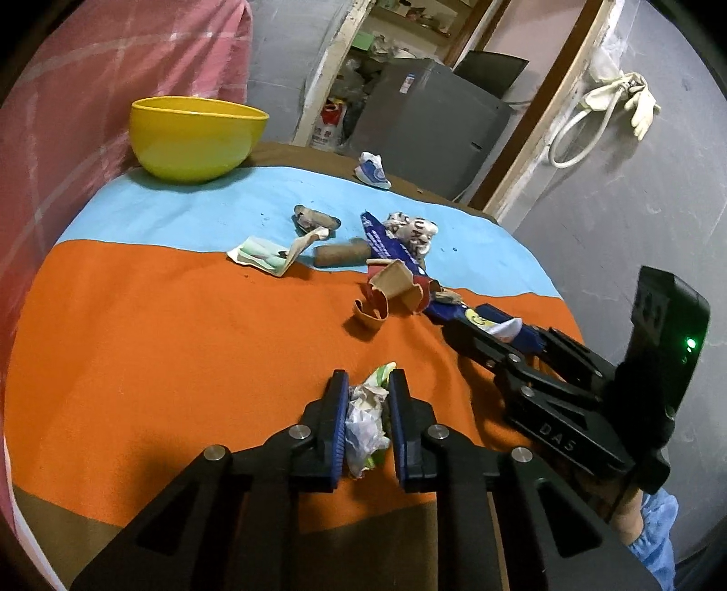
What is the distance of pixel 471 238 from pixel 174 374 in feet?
1.062

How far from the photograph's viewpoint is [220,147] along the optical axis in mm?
172

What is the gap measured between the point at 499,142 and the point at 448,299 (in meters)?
1.262

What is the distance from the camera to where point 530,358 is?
169 mm

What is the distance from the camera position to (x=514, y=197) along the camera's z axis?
2.769ft

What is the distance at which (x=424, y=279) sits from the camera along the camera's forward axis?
6.36 inches

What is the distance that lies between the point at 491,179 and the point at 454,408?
101.7 centimetres

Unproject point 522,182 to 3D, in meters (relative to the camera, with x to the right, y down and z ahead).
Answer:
(0.554, -0.437, 0.799)

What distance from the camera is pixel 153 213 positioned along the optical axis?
146 mm

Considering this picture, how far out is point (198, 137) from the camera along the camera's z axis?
0.149 meters

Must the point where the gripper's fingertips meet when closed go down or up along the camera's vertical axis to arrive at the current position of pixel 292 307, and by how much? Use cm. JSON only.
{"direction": "up", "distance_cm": 3.4}

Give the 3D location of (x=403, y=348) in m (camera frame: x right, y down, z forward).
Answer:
(0.020, 0.023, 0.147)

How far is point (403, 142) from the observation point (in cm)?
99.9

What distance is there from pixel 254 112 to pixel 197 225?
0.156m

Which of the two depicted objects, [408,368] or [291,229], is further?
[291,229]

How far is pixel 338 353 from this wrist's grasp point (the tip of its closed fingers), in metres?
0.017

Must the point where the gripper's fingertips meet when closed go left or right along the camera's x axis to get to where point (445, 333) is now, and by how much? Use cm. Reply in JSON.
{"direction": "right", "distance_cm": 4.9}

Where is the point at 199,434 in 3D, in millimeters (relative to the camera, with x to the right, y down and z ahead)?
(-64, 49, 85)

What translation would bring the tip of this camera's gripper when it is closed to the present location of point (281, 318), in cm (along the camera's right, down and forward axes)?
(-4.1, -2.9, 0.4)

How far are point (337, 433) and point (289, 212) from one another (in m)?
0.181

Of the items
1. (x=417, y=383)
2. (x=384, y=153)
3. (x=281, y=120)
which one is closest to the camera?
(x=417, y=383)

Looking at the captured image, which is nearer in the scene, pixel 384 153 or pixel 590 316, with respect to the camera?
pixel 590 316

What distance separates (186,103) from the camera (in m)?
0.191

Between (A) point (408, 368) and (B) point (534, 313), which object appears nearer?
(A) point (408, 368)

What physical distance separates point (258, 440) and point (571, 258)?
959 mm

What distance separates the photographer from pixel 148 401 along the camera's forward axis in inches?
3.22

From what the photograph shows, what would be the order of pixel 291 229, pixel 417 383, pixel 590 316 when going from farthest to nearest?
pixel 590 316 > pixel 291 229 > pixel 417 383
